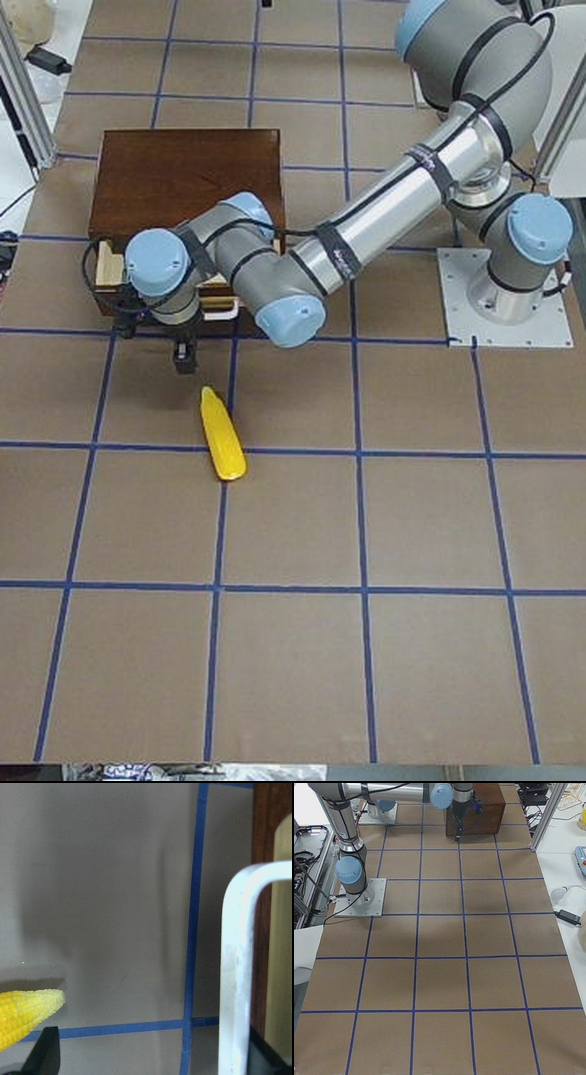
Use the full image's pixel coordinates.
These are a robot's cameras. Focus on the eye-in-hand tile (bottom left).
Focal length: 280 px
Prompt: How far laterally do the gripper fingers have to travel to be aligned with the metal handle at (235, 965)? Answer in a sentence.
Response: I need to move sideways to line up with the metal handle at (235, 965), and the move is 41 mm to the right.

